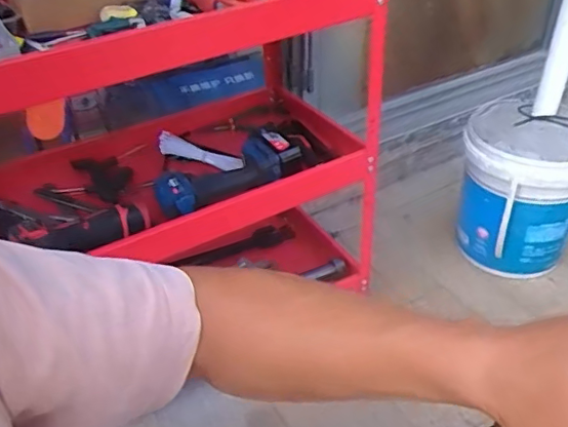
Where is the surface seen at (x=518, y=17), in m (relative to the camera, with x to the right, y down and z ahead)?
(0.637, -0.531, 1.569)

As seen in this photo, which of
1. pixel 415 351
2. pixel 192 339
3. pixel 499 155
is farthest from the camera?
pixel 499 155

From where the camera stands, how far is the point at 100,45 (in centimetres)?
66.3

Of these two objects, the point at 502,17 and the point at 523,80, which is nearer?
the point at 502,17

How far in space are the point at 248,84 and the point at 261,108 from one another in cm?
21.5

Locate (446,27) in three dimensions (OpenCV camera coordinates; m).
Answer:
(0.438, -0.501, 1.556)

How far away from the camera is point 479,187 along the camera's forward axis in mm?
1234

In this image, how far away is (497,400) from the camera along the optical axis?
27.2cm

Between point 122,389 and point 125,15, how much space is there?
641 mm

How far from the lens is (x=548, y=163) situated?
1.114 meters

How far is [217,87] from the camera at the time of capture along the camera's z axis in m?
1.395

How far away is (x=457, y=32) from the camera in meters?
1.569

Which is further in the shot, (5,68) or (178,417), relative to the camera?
(178,417)

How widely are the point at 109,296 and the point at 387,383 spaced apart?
0.516ft

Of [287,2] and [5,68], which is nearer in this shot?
[5,68]

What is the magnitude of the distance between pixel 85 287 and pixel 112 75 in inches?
16.75

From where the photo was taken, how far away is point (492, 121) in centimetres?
123.2

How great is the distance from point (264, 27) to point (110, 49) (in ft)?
0.708

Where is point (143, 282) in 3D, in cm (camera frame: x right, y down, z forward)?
(-8.3, 4.1, 34.1)

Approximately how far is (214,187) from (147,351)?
0.641 metres

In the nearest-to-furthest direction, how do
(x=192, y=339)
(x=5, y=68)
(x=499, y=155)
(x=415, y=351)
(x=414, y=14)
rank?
(x=415, y=351)
(x=192, y=339)
(x=5, y=68)
(x=499, y=155)
(x=414, y=14)

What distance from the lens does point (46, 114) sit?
54.71 inches

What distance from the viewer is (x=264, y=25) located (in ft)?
2.543
